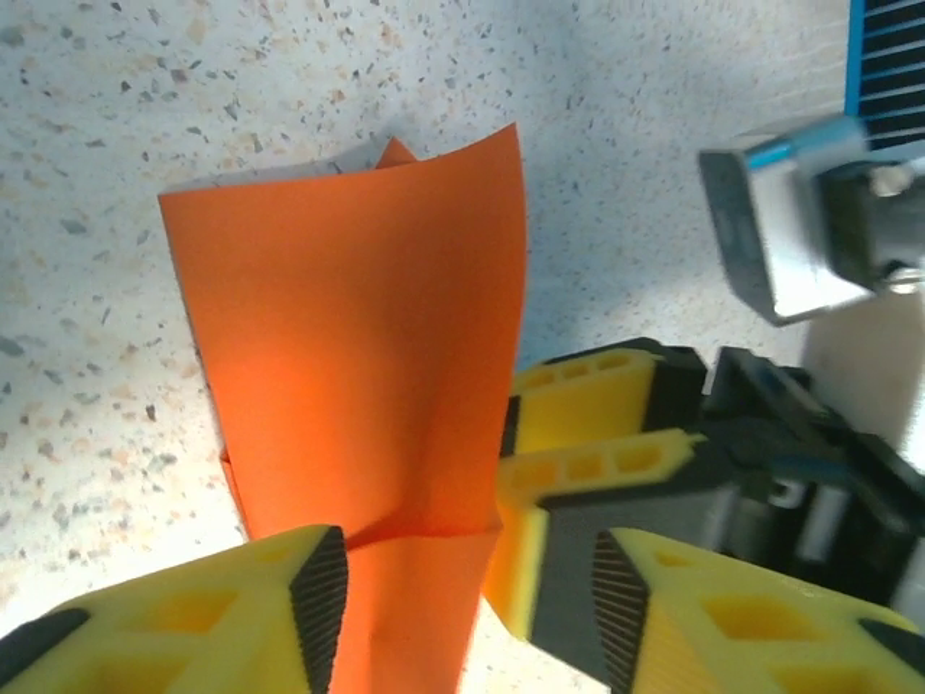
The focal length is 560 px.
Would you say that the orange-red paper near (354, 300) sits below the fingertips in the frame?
No.
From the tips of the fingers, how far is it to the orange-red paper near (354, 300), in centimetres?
8.2 cm, roughly.
